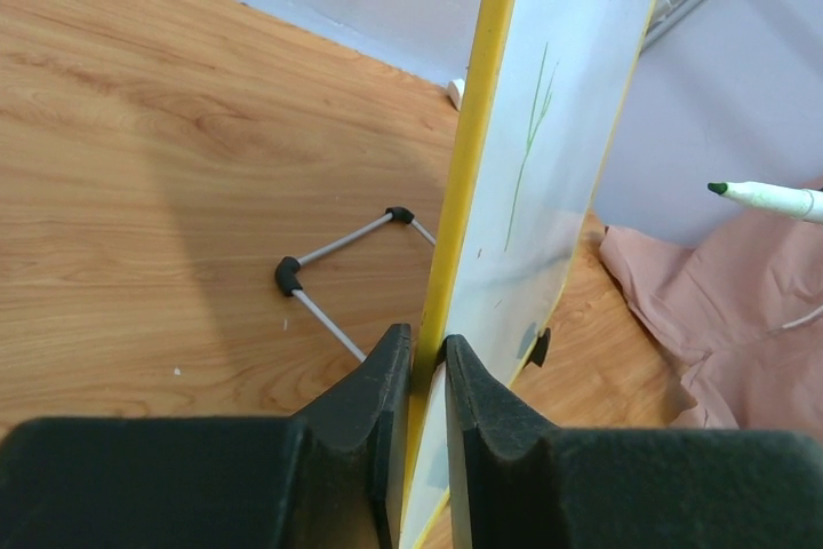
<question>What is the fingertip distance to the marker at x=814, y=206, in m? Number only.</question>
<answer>0.129</answer>
